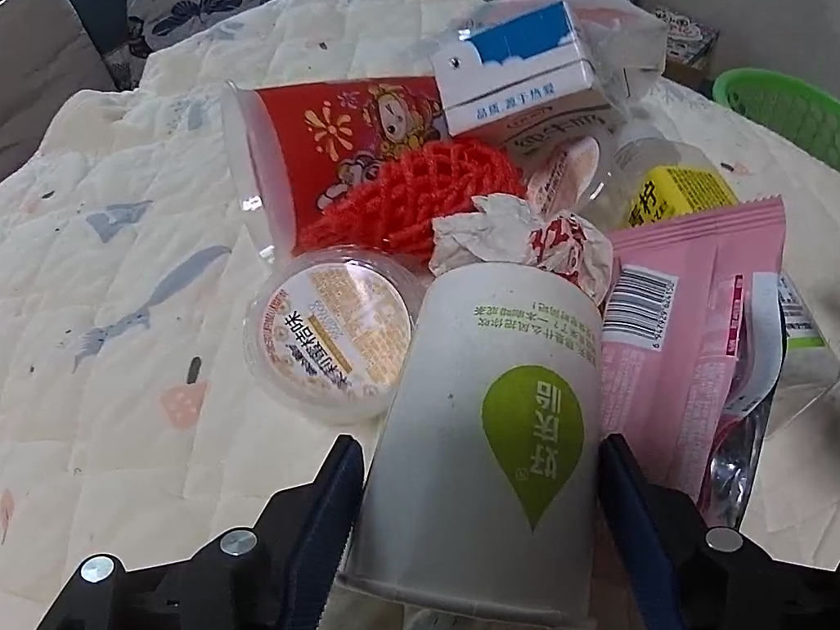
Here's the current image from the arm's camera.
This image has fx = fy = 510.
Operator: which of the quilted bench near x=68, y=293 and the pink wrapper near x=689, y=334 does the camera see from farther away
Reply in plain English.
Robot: Depth comparison of the quilted bench near x=68, y=293 and the pink wrapper near x=689, y=334: the farther is the quilted bench.
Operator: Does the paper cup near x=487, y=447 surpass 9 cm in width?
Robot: no
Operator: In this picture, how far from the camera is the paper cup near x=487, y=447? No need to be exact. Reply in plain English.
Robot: Along the camera's viewing axis, the paper cup near x=487, y=447 is 9 cm out.
